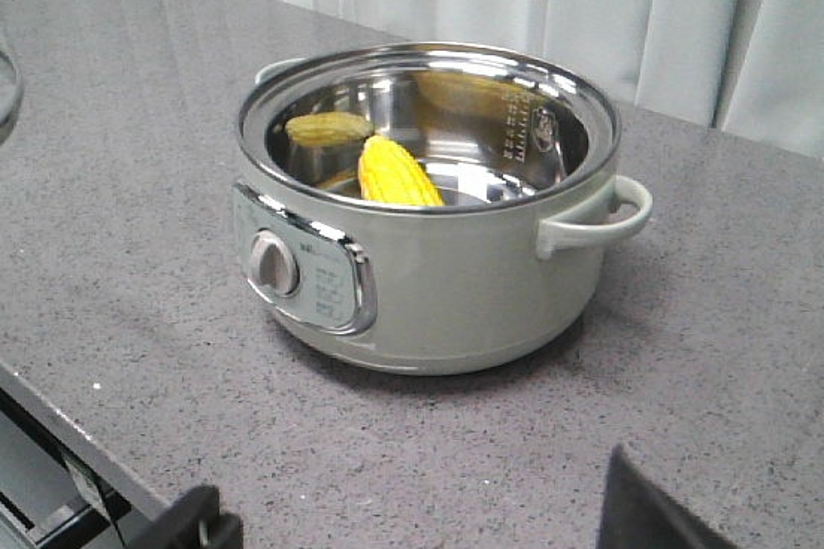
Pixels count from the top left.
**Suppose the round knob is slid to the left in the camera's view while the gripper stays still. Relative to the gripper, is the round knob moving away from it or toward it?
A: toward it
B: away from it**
B

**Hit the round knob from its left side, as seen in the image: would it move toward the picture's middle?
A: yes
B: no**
A

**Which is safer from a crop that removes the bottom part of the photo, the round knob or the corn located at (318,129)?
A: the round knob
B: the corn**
B

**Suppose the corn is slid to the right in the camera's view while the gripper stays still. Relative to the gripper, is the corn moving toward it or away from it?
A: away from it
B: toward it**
B

